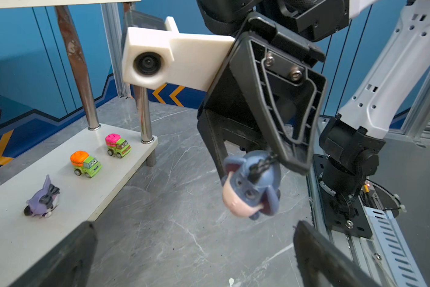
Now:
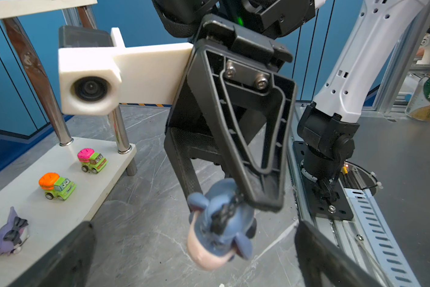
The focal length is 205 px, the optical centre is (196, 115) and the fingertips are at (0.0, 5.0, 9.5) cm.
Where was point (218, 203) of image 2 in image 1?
[255, 159]
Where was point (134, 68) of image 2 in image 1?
[183, 52]
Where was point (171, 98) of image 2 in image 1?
[208, 84]
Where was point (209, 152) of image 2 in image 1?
[238, 135]
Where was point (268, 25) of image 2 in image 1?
[302, 29]
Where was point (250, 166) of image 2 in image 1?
[284, 136]
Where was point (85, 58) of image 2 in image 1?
[149, 36]
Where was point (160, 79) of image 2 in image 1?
[202, 66]
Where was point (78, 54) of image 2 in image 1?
[143, 33]
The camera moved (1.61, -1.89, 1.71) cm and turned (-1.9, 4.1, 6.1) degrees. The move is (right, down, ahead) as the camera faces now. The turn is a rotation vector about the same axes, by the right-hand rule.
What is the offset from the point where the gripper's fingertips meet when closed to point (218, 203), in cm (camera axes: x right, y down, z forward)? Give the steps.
Same point in image 1: (255, 159)
Lens distortion: small
Without the rotation = (255, 159) rotated by (1.9, -4.1, -6.1) degrees = (243, 146)
Shift in y = 146 - 203 = -57 px
Pixels from centre = 146 - 115 = 31 px
Depth = (focal length * move down - pixels from centre * move ahead) / shift = (205 * (-1.89) - 31 * 1.71) / (-57) = (-387.45 - 53.01) / (-57) = -440.46 / (-57) = 7.7 cm
Right of the camera ~ 0.9 cm
Down from the camera ~ 3.1 cm
Offset = (right, down, depth) - fingertips = (0.9, 3.1, 7.7) - (0.0, 5.0, 9.5) = (0.9, -1.9, -1.8) cm
Is that point where the fingertips would close? no
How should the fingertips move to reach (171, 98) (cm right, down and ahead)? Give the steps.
Same point in image 1: (208, 84)
Lens distortion: small
Without the rotation = (208, 84) rotated by (1.9, -4.1, -6.1) degrees = (190, 77)
Shift in y = 77 - 98 = -21 px
Pixels from centre = 77 - 115 = -38 px
Depth = (focal length * move down - pixels from centre * move ahead) / shift = (205 * (-1.89) - (-38) * 1.71) / (-21) = (-387.45 - (-64.98)) / (-21) = -322.47 / (-21) = 15.4 cm
Right of the camera = (x - centre x) * depth / focal length = (171 - 196) * 15.4 / 205 = -1.9 cm
Down from the camera = (y - centre y) * depth / focal length = (98 - 115) * 15.4 / 205 = -1.3 cm
Offset = (right, down, depth) - fingertips = (-1.9, -1.3, 15.4) - (0.0, 5.0, 9.5) = (-1.9, -6.3, 5.9) cm
Is that point where the fingertips would close? no
